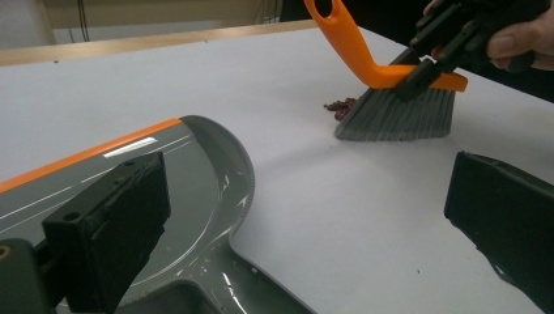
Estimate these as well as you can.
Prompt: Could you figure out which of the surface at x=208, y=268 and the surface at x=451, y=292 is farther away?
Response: The surface at x=451, y=292

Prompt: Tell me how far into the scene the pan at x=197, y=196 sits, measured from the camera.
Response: 20.7 cm

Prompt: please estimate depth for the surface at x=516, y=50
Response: 22.5 cm

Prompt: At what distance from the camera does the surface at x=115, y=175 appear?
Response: 7.4 cm

